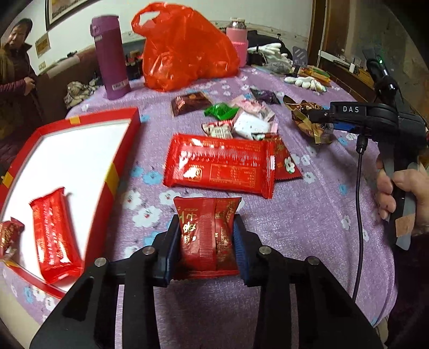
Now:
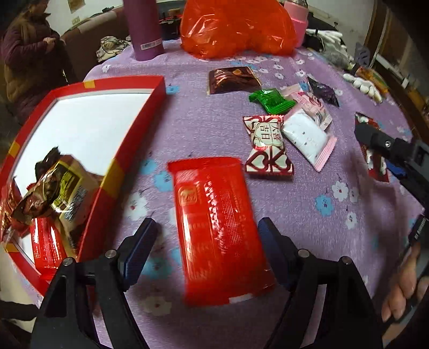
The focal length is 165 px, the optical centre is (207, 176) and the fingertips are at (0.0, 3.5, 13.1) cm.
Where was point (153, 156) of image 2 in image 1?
[139, 164]
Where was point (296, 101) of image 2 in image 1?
[240, 107]
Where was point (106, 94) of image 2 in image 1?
[89, 127]
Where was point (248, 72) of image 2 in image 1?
[201, 95]
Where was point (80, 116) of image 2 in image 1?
[69, 147]
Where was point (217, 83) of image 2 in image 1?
[178, 108]
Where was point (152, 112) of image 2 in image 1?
[132, 135]
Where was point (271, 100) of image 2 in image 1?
[221, 110]
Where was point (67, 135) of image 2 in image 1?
[59, 165]
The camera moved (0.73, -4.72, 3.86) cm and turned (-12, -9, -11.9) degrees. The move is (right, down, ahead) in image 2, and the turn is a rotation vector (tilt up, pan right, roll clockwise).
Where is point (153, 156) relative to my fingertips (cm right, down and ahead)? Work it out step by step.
Same point in image 1: (139, 164)
Lens distortion: small
Corrected for the turn = (139, 164) rotated by (12, 9, 11.9) degrees = (173, 119)
Shift in y = 119 - 156 = -37 px
Pixels from centre = 119 - 176 = -57 px
Depth = (focal length · move down - pixels from centre · move ahead) / shift = (165 · (-4.72) - (-57) · 3.86) / (-37) = (-778.8 - (-220.02)) / (-37) = -558.78 / (-37) = 15.1 cm
Right of the camera ≈ -5.1 cm
Down from the camera ≈ -1.9 cm
Offset = (right, down, depth) - fingertips = (-5.1, -1.9, 15.1) - (0.0, 3.5, 13.1) = (-5.1, -5.4, 2.0) cm
Between the fingers? no
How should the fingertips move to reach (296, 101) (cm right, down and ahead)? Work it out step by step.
Same point in image 1: (240, 107)
Lens distortion: too large to triangulate
Estimated depth ≈ 16.0 cm
Right of the camera ≈ 10.6 cm
Down from the camera ≈ -8.9 cm
Offset = (right, down, depth) - fingertips = (10.6, -8.9, 16.0) - (0.0, 3.5, 13.1) = (10.6, -12.4, 2.9) cm
Between the fingers? no
